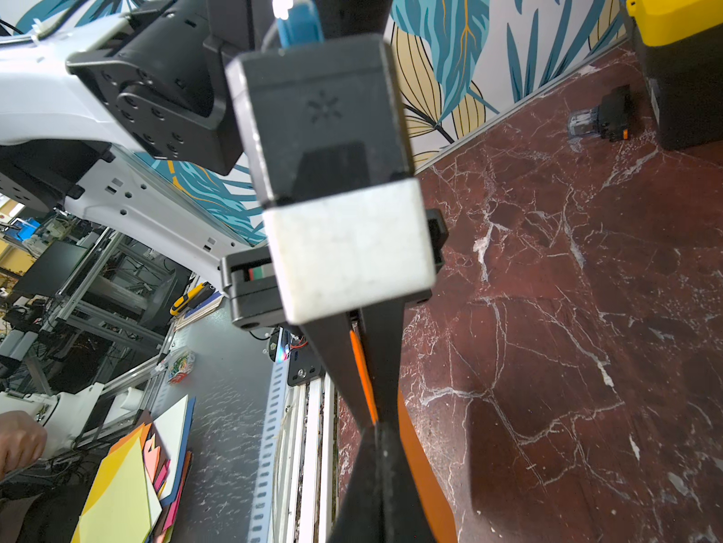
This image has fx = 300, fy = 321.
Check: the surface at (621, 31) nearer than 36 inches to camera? Yes.
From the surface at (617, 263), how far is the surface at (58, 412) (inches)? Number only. 46.8
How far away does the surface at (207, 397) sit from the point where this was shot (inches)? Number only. 24.0
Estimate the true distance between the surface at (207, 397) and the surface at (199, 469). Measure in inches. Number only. 4.8
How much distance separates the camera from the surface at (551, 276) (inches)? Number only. 13.2
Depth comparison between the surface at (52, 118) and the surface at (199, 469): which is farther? surface at (199, 469)
